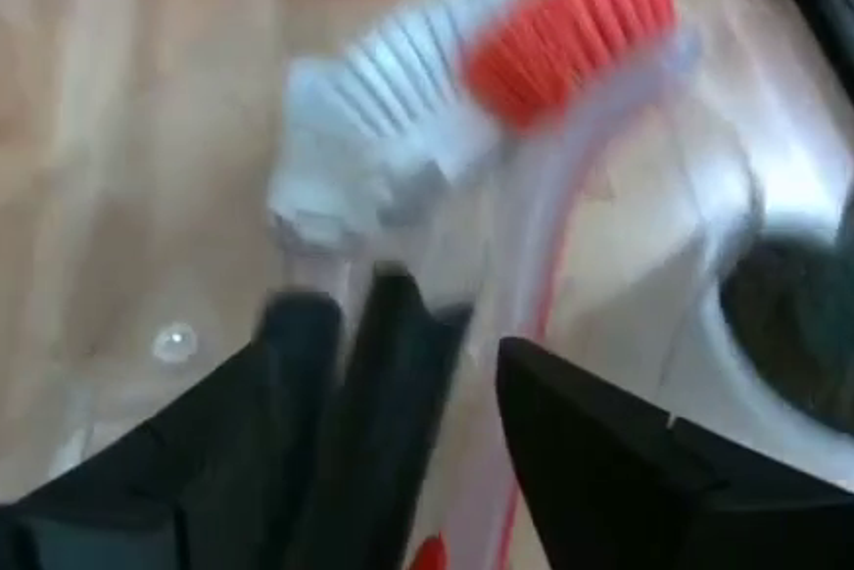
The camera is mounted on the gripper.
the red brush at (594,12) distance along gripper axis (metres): 0.080
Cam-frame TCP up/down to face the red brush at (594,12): up
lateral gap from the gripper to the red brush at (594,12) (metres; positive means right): 0.055
